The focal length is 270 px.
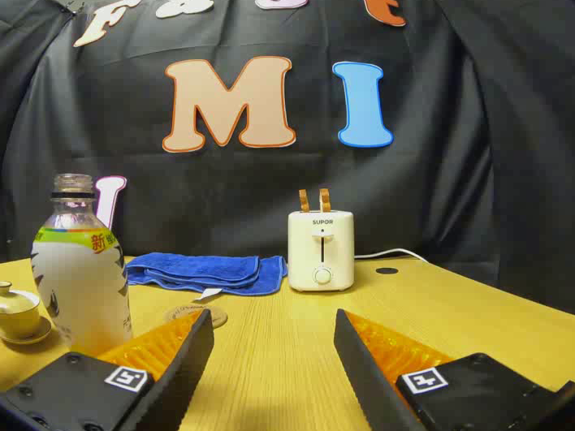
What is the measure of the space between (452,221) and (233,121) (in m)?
0.598

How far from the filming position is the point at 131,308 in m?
0.297

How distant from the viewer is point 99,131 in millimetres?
564

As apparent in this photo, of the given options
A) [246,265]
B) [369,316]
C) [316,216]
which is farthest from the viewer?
[246,265]

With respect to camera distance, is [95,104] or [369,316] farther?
[95,104]

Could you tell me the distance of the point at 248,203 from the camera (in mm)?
581

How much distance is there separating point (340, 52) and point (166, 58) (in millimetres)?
473

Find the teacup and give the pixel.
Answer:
(12, 312)

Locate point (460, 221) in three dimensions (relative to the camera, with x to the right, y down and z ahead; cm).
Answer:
(43.8, 2.3, 55.1)

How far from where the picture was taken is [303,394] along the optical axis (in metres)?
0.158

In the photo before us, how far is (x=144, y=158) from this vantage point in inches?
22.41

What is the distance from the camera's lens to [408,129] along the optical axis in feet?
1.779

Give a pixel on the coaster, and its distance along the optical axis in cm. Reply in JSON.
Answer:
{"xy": [219, 318], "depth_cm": 29.5}

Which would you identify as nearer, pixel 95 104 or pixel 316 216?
pixel 316 216

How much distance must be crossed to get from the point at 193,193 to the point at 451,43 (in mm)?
883

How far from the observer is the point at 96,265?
0.100 metres

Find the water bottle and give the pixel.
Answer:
[79,277]

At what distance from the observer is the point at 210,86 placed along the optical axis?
53.2cm

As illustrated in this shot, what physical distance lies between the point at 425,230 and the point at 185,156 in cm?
61.4

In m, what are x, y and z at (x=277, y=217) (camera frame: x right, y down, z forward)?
(-0.023, 0.007, 0.587)
